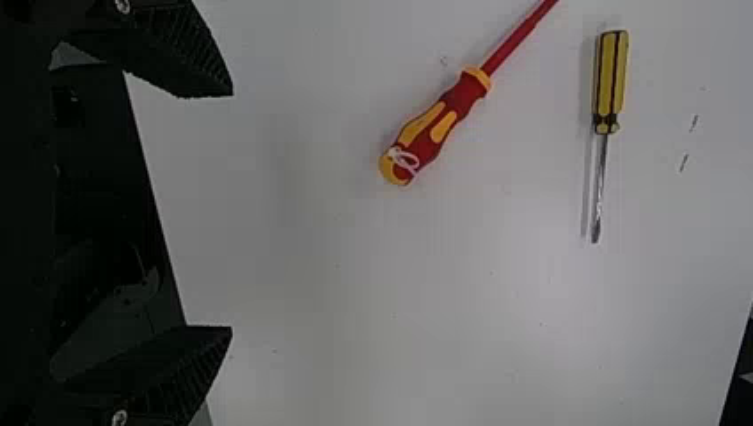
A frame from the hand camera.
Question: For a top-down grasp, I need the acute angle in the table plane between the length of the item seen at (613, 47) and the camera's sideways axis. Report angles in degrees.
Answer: about 79 deg

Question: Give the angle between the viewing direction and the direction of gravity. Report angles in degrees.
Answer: about 22 deg

